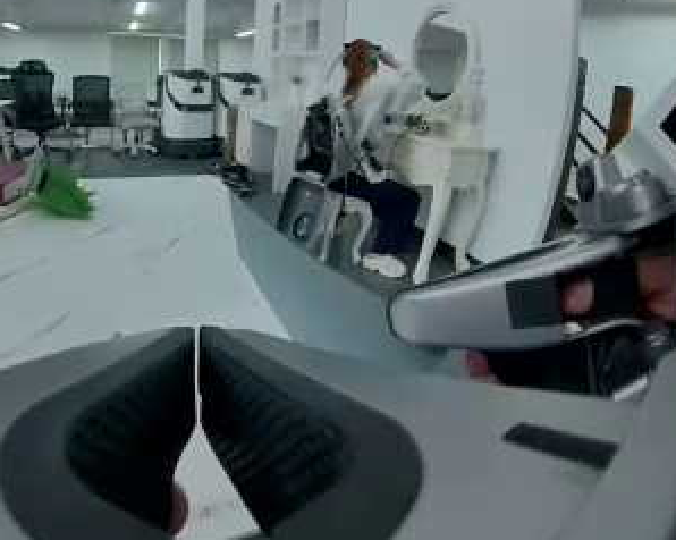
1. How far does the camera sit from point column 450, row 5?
1874mm
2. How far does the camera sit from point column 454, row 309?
166mm
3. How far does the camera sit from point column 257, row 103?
3611mm
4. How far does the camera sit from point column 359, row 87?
1608mm
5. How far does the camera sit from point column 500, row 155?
2061mm
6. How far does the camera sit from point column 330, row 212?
1902mm
